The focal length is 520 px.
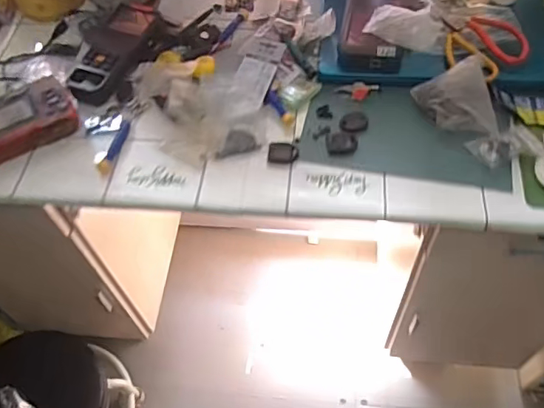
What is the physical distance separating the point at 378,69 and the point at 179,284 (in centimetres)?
81.1

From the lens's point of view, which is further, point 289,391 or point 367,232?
point 367,232

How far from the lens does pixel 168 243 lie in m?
1.229

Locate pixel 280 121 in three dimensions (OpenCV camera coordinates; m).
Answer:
(0.012, -0.111, 0.703)

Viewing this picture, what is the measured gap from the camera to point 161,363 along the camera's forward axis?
1.267 m

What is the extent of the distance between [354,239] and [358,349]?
0.937 ft

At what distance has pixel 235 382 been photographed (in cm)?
124.3

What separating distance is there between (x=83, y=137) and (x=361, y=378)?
0.843 metres

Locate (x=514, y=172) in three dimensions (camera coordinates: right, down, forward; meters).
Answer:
(0.301, -0.039, 0.640)

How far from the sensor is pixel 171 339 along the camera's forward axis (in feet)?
4.233

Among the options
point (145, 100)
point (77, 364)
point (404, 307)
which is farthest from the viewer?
point (77, 364)

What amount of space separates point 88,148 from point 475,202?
50.4cm

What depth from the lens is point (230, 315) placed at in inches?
51.79

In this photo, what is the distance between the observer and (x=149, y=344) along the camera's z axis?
128.8 centimetres

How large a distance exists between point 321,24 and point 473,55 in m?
0.215

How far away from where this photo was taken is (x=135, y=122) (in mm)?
726

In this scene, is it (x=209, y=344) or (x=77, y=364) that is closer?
(x=77, y=364)

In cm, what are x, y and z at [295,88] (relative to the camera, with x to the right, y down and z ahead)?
(3.3, -16.2, 73.0)

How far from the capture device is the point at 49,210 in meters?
0.735

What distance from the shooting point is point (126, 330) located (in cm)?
129.7

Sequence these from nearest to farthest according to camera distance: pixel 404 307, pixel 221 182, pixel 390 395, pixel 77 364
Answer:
pixel 221 182
pixel 404 307
pixel 77 364
pixel 390 395

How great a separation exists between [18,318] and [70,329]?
0.410ft
